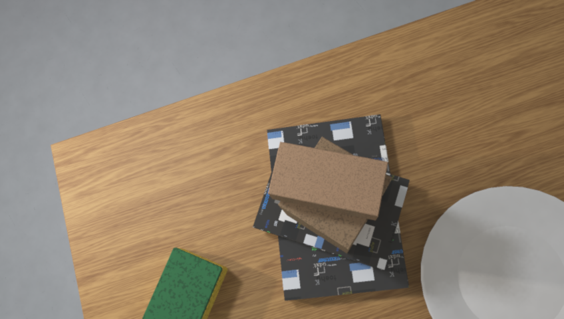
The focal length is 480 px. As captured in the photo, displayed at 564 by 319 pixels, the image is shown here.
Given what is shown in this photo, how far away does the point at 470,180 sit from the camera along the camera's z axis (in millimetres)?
644

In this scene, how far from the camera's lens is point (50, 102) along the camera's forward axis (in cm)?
161.4

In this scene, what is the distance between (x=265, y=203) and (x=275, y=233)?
41 millimetres

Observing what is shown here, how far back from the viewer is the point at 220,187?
2.234ft

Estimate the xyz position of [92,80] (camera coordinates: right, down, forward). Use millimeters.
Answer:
(-632, -263, 1615)

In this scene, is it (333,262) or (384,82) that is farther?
(384,82)

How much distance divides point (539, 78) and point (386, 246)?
1.045 feet

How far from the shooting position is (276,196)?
1.664 ft

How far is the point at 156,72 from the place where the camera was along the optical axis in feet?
5.236

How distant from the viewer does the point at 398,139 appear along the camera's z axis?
66.8 centimetres

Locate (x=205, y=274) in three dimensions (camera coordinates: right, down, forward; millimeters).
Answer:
(-97, 147, 618)

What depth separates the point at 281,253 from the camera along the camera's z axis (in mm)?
631

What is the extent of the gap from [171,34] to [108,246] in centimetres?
109.6

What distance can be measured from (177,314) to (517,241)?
1.447 feet

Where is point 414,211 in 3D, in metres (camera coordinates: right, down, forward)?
(0.176, 0.069, 0.643)

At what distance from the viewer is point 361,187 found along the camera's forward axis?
1.611 ft

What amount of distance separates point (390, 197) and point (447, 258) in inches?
4.11

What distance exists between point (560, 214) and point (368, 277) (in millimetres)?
252

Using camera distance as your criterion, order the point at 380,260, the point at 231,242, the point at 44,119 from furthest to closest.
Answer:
the point at 44,119 → the point at 231,242 → the point at 380,260

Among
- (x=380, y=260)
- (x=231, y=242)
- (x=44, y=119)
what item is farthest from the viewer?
(x=44, y=119)

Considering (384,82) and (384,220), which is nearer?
(384,220)

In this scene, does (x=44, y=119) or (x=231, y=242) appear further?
(x=44, y=119)

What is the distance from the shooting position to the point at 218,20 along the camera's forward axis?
5.297 feet
